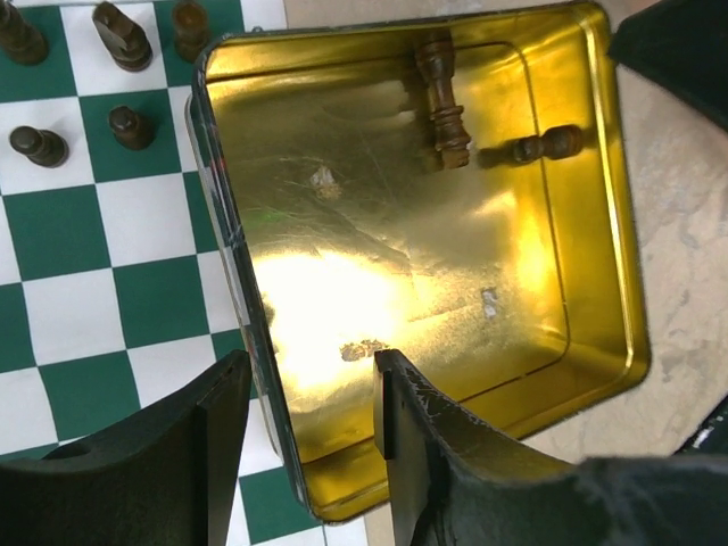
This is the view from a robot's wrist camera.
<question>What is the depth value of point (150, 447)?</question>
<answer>~7.2 cm</answer>
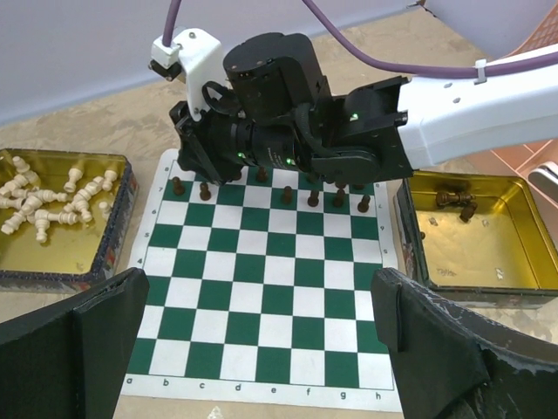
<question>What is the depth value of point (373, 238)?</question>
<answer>~49.9 cm</answer>
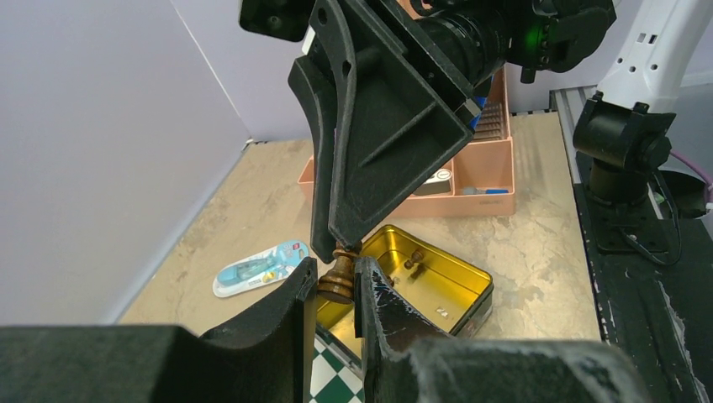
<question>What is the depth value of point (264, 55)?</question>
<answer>~80.8 cm</answer>
